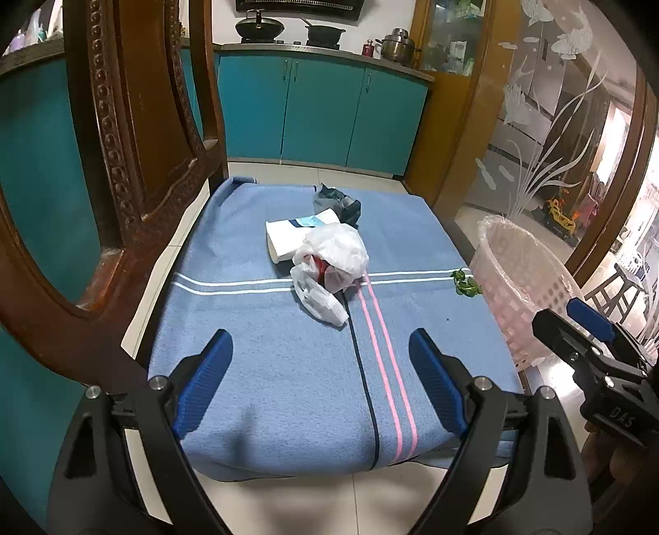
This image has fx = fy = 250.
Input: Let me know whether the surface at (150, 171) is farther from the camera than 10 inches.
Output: no
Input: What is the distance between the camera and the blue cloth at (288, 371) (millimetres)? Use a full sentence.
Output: Looking through the camera, the blue cloth at (288, 371) is about 204 millimetres away.
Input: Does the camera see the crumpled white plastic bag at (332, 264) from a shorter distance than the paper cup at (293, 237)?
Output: yes
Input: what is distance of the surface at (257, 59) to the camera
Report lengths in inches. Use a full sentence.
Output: The distance from the camera to the surface at (257, 59) is 39.8 inches.
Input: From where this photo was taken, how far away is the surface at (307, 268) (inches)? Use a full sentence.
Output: The distance between the lens and the surface at (307, 268) is 9.5 inches.
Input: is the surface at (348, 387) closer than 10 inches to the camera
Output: yes
